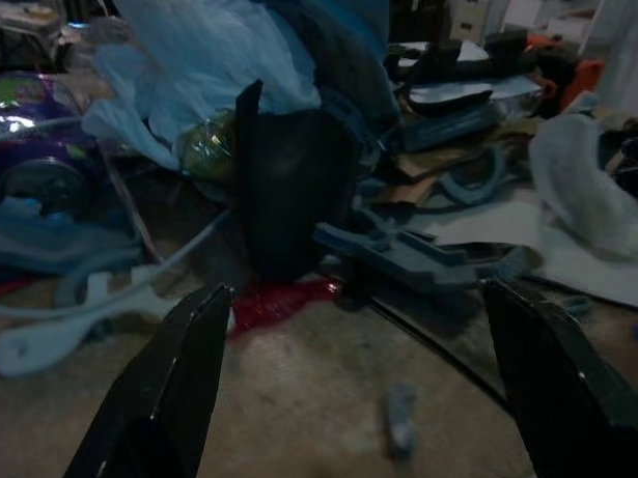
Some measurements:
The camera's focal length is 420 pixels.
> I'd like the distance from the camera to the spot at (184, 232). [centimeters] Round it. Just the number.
31
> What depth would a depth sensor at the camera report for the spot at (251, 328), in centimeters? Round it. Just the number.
23
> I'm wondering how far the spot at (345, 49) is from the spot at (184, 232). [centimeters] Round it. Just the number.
18
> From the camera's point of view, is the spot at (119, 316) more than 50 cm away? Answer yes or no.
no
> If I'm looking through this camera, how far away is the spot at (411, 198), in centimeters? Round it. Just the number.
33
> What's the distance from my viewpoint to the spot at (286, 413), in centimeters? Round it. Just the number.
19
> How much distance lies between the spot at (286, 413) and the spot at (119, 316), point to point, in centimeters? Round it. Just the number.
11
